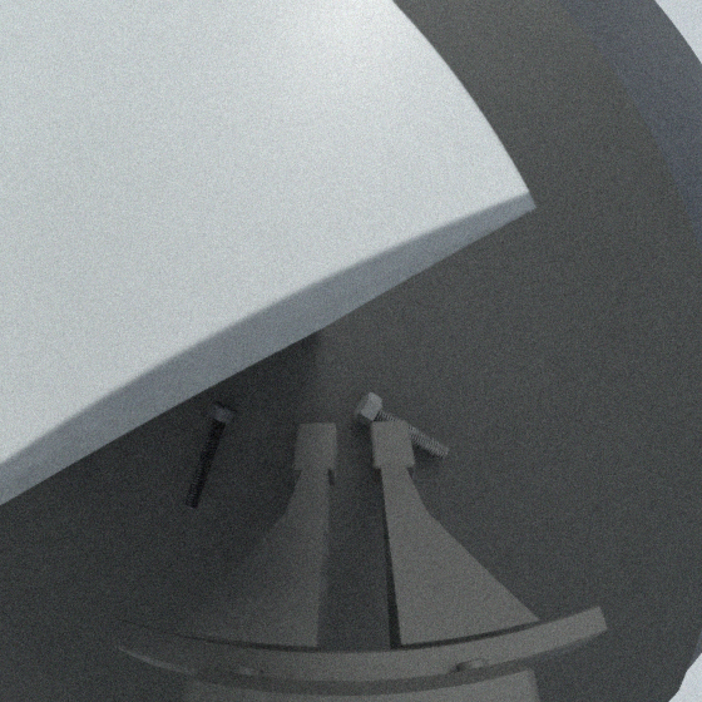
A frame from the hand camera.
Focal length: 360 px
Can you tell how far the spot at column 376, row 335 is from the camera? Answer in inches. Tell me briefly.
Approximately 4.2 inches.
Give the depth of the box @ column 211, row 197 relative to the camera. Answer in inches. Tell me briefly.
0.5 inches.
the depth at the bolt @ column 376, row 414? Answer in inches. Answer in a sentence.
I'd estimate 3.9 inches.
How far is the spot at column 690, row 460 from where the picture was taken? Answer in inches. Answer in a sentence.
The depth is 5.8 inches.
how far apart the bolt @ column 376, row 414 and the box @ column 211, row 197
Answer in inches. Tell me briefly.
Roughly 3.6 inches in a straight line.
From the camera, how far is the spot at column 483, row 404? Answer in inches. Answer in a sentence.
That's 4.5 inches.
